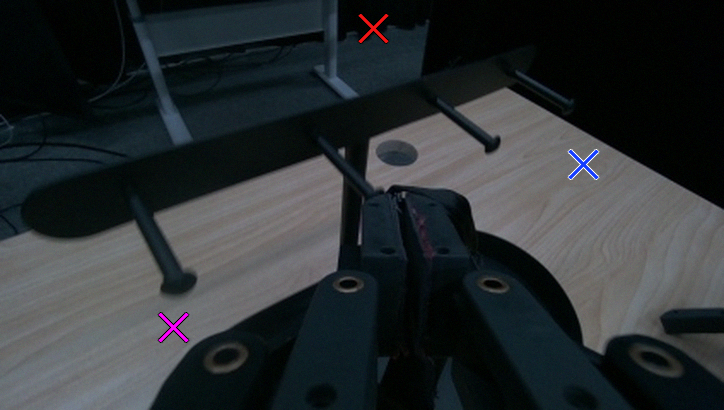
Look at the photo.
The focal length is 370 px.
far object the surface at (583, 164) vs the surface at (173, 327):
the surface at (583, 164)
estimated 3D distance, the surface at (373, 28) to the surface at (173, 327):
90.5in
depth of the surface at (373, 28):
88.4in
